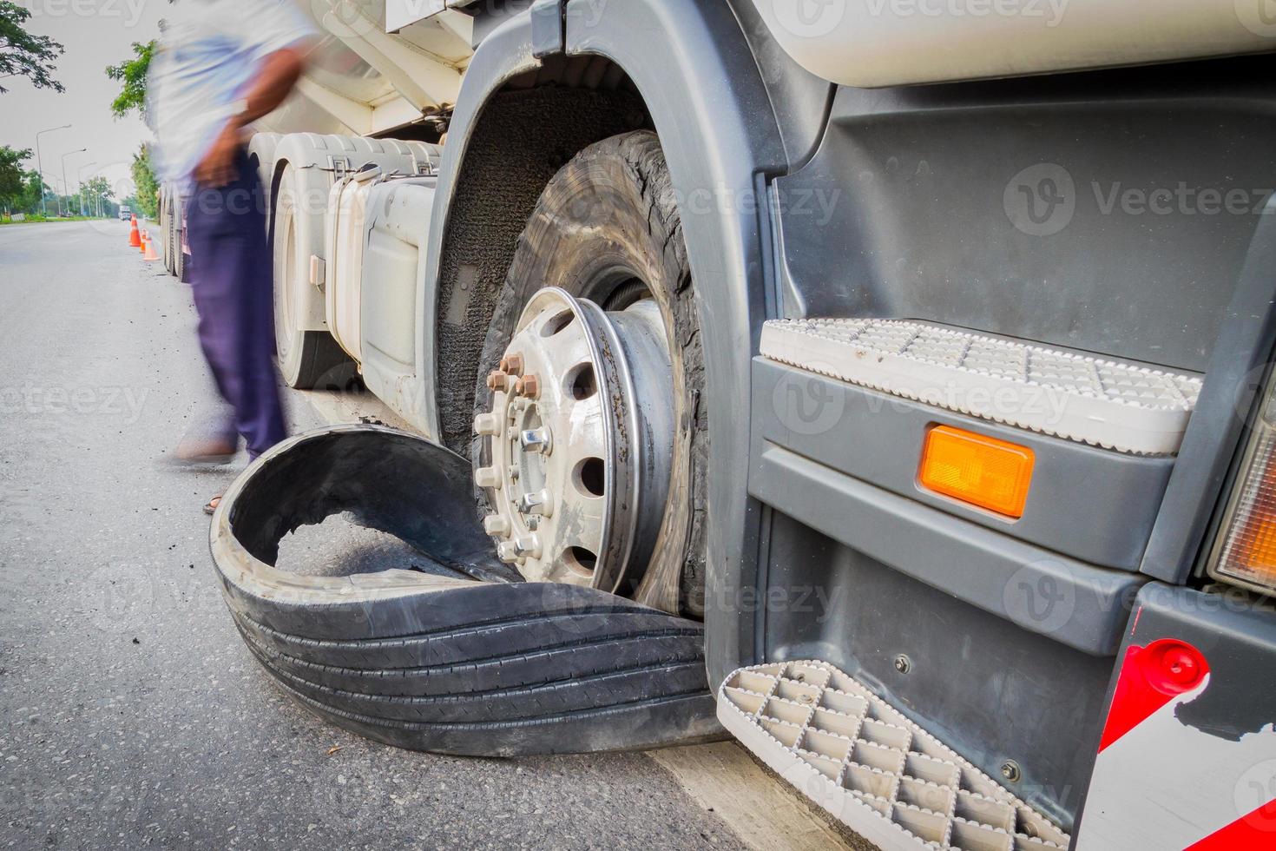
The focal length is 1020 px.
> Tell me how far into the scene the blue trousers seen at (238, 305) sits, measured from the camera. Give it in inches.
127.7 in.
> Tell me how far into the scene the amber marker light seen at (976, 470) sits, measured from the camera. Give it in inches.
41.0 in.
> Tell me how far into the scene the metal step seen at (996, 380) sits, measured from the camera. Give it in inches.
39.8 in.
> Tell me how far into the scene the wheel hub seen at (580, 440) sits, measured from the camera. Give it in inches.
69.8 in.
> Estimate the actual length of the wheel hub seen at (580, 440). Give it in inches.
19.9 in.
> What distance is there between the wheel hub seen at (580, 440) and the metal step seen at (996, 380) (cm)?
89.0 cm.
